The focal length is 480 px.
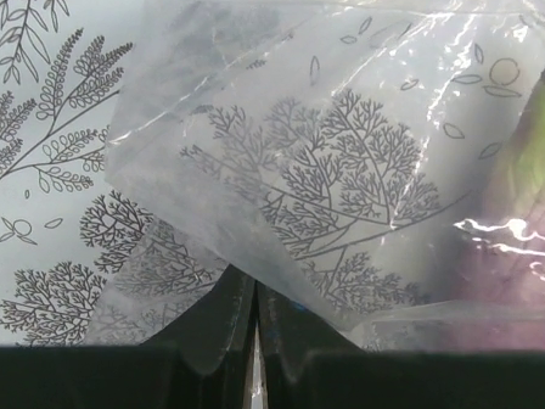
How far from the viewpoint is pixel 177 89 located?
13.0 cm

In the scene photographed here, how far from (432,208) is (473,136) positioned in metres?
0.023

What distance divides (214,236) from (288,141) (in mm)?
38

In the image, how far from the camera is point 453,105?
0.129 metres

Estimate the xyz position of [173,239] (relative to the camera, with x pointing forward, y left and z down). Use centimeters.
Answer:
(14.9, 3.1, 1.1)

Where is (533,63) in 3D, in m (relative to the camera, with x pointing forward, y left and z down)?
(0.124, -0.067, -0.036)

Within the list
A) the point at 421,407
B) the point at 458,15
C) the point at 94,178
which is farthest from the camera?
the point at 94,178

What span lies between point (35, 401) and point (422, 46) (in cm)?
12.0

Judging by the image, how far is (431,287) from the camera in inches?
6.03

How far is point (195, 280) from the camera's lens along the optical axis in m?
0.156

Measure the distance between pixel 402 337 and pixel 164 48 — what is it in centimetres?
11.8

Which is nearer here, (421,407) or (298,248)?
(421,407)

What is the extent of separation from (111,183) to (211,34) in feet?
0.173

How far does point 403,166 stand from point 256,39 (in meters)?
0.054

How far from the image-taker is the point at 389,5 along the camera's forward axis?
12.0cm

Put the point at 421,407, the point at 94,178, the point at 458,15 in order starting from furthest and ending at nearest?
1. the point at 94,178
2. the point at 458,15
3. the point at 421,407

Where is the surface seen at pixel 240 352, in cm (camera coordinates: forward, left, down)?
(7.5, 0.5, 2.3)

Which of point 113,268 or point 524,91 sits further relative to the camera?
point 113,268

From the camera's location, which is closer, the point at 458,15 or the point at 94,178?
the point at 458,15

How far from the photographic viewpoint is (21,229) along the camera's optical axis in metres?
0.149

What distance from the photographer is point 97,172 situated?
14.0cm

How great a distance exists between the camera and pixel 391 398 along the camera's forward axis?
1.25 inches

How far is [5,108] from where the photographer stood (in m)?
0.133
